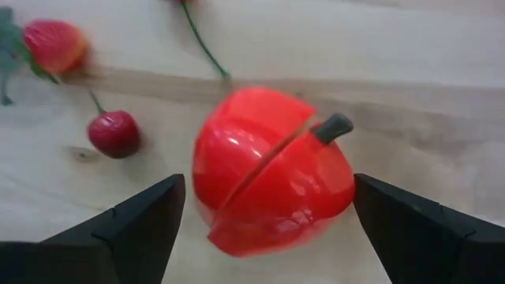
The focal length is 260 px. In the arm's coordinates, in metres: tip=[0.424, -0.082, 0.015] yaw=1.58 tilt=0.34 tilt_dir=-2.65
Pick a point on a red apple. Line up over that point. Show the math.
Red apple: pixel (272, 170)
Spot straight below the gripper: (276, 184)
Error right in the picture ≈ 0.001 m
Error up in the picture ≈ 0.011 m
Picture right, in the arm's axes = (cos(yaw), sin(yaw)) = (cos(1.58), sin(1.58)) = (-0.009, 1.000)
Picture up, in the arm's axes = (-sin(yaw), cos(yaw)) = (-1.000, -0.009)
Move = error right × picture right + error up × picture up = 0.001 × (-0.009, 1.000) + 0.011 × (-1.000, -0.009) = (-0.011, 0.001) m
Goal = tip + move = (0.424, -0.082) + (-0.011, 0.001) = (0.413, -0.081) m
Distance to move = √((-0.011)² + 0.001²) = 0.011 m
Lined up before moving (within 0.02 m)? 0.011 < 0.02, so yes
